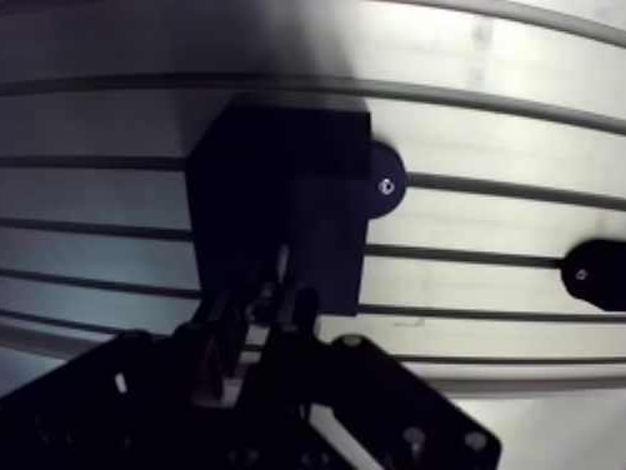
Of pixel column 537, row 189 and pixel column 241, row 34, the lower depth value goes to pixel column 241, row 34.
Of pixel column 392, row 353 and pixel column 326, row 306, the lower depth value goes to pixel column 326, row 306.
Of pixel column 362, row 294 and pixel column 130, row 125, the lower depth value goes to pixel column 130, row 125.
The range from the camera to pixel column 186, row 151 is 25.8 centimetres.
